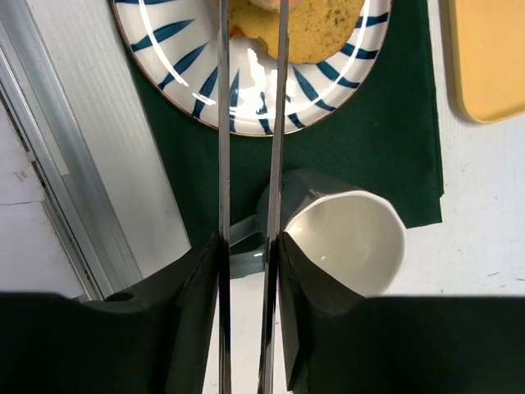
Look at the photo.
### In the left-right direction, how far is the striped plate seen at (170,34) from the fingers? (in centimeters) Positive means right.
-6.1

### Is the striped plate seen at (170,34) beyond where the jaws end up after a 7.4 cm advance along their pointing direction?
yes

